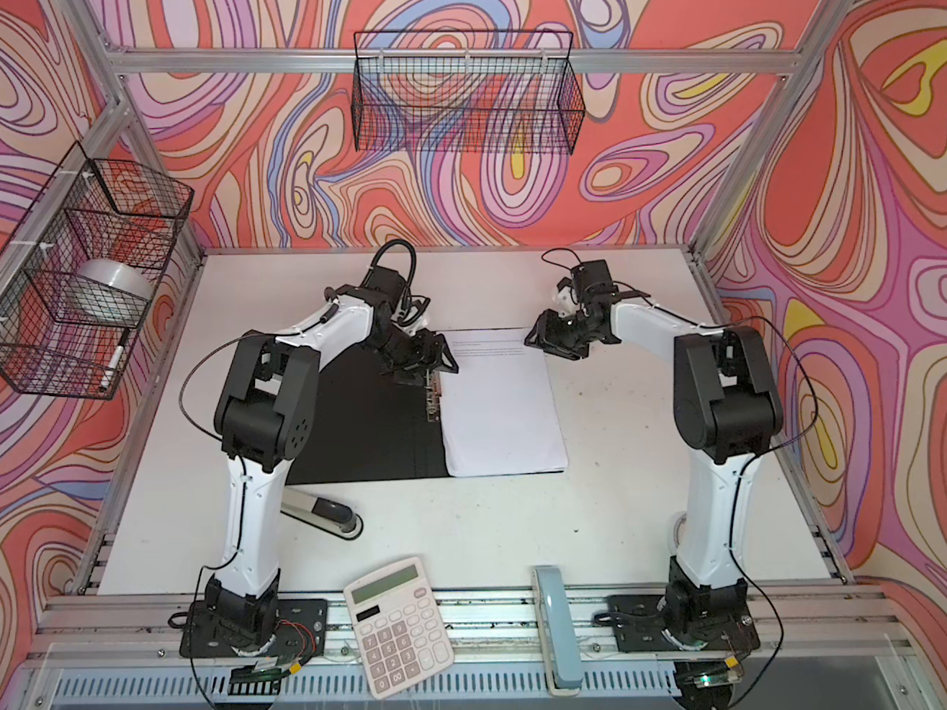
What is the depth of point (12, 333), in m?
0.674
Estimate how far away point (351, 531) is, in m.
0.827
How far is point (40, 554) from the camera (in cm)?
76.2
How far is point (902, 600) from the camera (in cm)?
75.1
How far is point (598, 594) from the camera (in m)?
0.785
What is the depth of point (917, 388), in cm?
71.8
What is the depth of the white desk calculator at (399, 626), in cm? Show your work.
Endpoints: (358, 640), (440, 612)
Physical span ≈ 11.7 cm
Apparent span = √((440 − 358)² + (640 − 612)²) = 87 px
Focal length ≈ 530 px
Distance from the camera = focal length × physical span / apparent span = 530 × 11.7 / 87 = 71.3 cm
